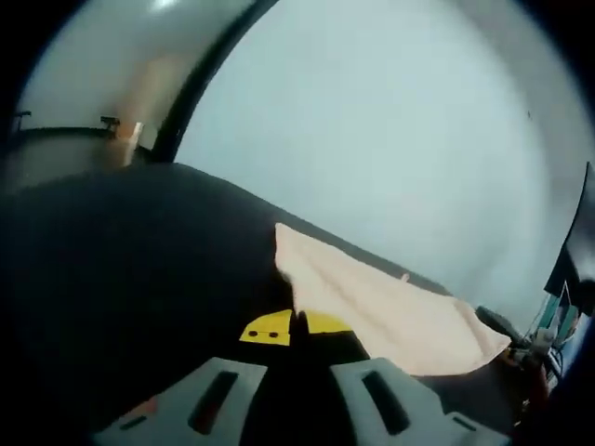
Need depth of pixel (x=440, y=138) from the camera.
0.560 m
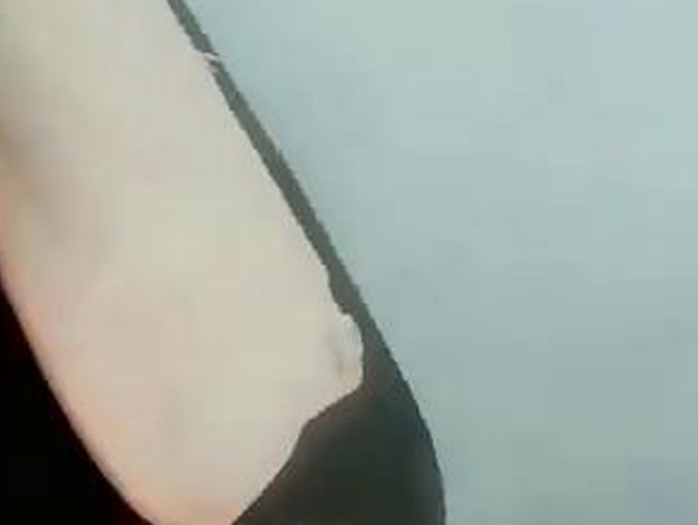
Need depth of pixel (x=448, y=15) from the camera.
0.636 m
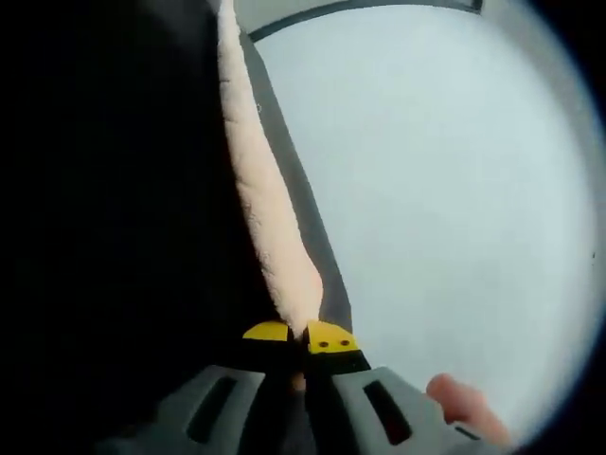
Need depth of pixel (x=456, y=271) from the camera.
0.428 m
